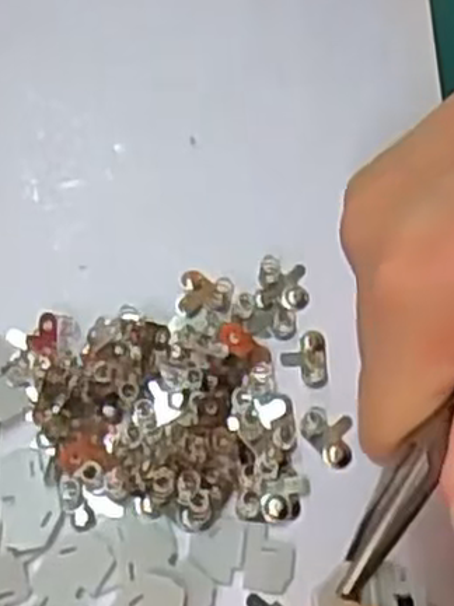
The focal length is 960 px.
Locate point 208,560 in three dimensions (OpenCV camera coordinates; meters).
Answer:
(-0.005, 0.066, 0.259)

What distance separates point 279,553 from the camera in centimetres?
26.0

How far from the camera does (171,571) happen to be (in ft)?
0.83

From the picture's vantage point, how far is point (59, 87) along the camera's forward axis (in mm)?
426

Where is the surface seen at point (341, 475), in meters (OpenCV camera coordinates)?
(0.030, 0.046, 0.269)

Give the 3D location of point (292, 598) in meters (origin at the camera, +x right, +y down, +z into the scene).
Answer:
(0.016, 0.074, 0.257)

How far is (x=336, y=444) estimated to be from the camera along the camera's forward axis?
0.27 meters

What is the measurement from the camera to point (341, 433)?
0.899ft

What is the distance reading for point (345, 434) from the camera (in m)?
0.28

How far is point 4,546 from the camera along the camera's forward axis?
0.26 meters

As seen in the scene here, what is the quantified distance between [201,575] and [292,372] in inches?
2.39

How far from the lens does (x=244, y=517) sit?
26.4 cm

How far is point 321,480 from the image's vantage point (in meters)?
0.27
